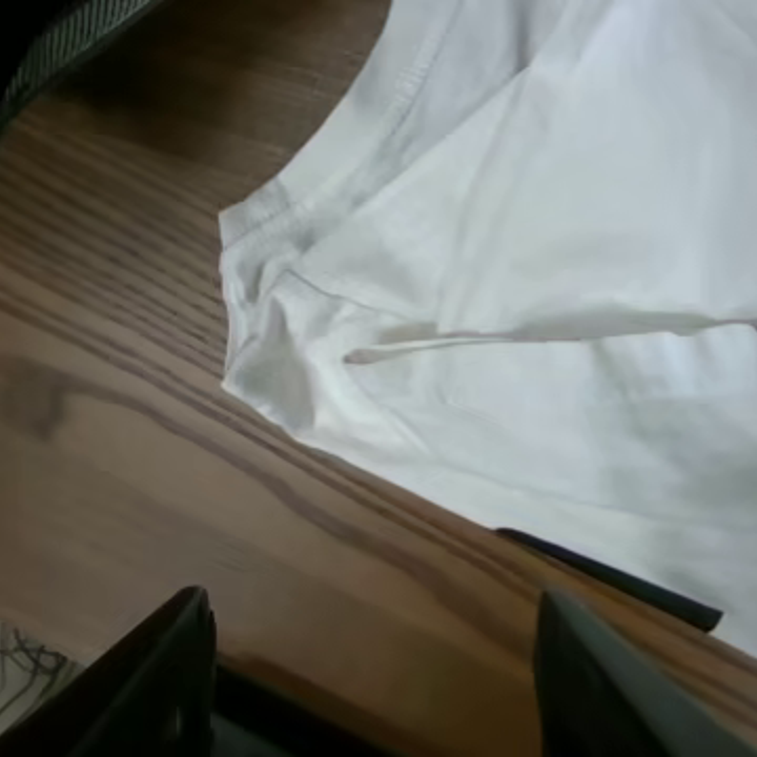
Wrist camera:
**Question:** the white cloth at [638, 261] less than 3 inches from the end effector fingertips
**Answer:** No

